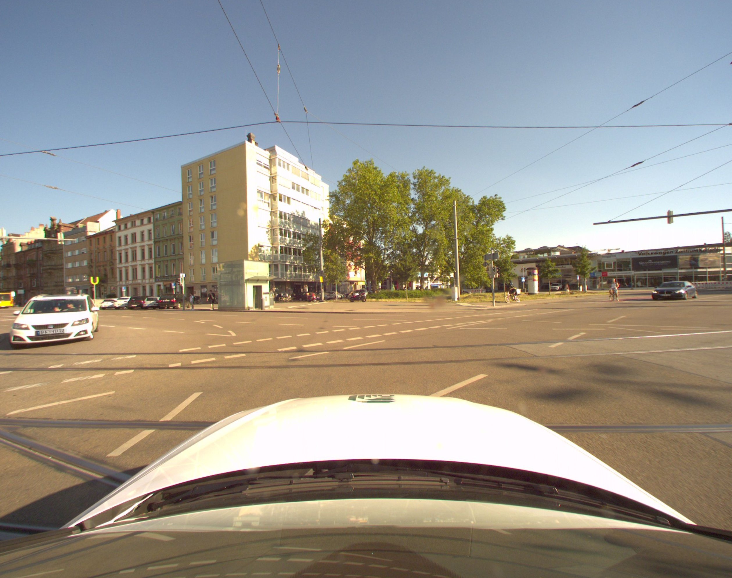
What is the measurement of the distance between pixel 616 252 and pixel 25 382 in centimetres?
7643

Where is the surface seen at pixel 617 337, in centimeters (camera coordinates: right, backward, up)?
(672, -750, -129)

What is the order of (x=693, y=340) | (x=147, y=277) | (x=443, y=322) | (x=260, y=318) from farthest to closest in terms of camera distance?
(x=147, y=277), (x=260, y=318), (x=443, y=322), (x=693, y=340)

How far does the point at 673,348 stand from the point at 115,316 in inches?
1173

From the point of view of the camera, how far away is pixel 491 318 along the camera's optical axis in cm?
1217

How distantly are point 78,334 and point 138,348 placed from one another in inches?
133

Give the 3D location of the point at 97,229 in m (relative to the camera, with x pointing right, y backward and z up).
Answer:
(-62.05, -65.39, 13.70)

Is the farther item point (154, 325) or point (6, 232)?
point (6, 232)

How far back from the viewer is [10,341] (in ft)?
36.1

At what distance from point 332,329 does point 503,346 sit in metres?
6.10

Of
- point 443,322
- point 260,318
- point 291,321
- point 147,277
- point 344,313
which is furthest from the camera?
point 147,277

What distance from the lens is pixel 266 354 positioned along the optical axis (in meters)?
7.02

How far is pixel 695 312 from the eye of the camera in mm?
11808

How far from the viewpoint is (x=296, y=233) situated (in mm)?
46667

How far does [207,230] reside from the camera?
4355 cm

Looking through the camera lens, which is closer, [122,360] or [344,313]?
[122,360]

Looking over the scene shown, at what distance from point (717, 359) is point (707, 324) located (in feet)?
19.6

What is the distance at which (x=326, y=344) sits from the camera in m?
7.98

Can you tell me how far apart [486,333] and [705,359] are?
4335 mm

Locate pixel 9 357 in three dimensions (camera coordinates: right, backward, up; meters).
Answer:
(-9.93, -7.89, -1.89)

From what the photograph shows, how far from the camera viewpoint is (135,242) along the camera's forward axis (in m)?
53.5

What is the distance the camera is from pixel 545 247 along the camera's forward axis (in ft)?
225
